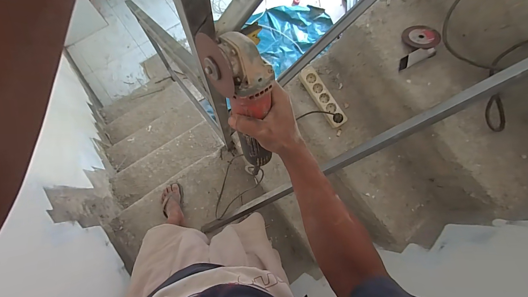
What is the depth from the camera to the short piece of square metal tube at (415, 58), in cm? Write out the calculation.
Edges: (398, 67), (435, 49)
Physical span across the line of sight ≈ 12.2 cm
Span in the image = √((435 − 398)² + (67 − 49)²) = 41 px
Focal length ≈ 250 px
Depth = focal length × physical span / span in the image = 250 × 12.2 / 41 = 74.4 cm
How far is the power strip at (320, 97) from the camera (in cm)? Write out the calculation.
Edges: (303, 69), (341, 125)
Physical span across the line of sight ≈ 25.3 cm
Span in the image = √((341 − 303)² + (125 − 69)²) = 68 px
Depth = focal length × physical span / span in the image = 250 × 25.3 / 68 = 93.0 cm
